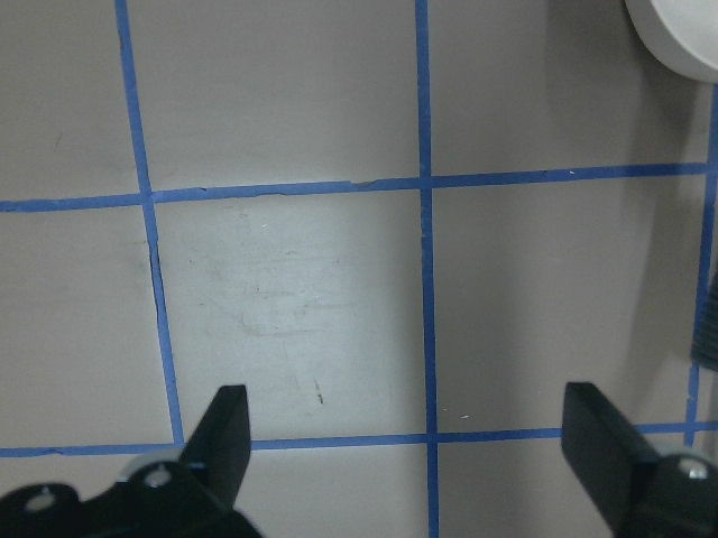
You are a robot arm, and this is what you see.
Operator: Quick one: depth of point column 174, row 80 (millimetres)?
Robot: It's 426 millimetres away.
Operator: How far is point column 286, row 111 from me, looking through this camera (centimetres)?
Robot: I'd estimate 43.0 centimetres.
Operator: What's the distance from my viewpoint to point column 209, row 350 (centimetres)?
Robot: Roughly 47.4 centimetres.
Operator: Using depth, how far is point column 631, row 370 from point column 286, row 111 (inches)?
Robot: Approximately 14.9 inches.
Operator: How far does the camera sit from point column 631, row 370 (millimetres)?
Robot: 473 millimetres from the camera.
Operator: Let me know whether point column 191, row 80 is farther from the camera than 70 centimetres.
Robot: no
